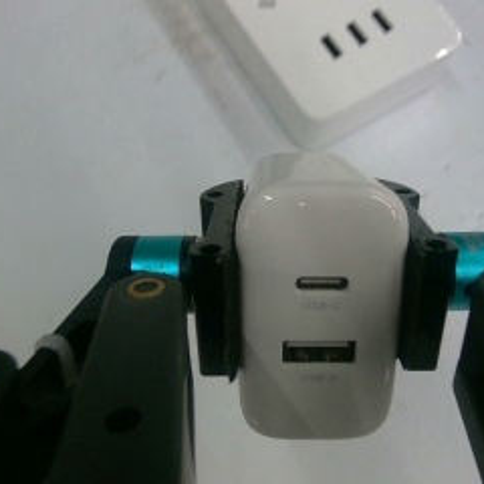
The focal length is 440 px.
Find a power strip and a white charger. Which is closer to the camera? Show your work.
Power strip: at (339, 57), depth ≈ 19.3 cm
White charger: at (321, 230), depth ≈ 8.4 cm
Compare the depths: 8.4 < 19.3
Answer: white charger
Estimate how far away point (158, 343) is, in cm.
6.2
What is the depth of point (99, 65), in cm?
22.0
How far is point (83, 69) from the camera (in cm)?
21.9
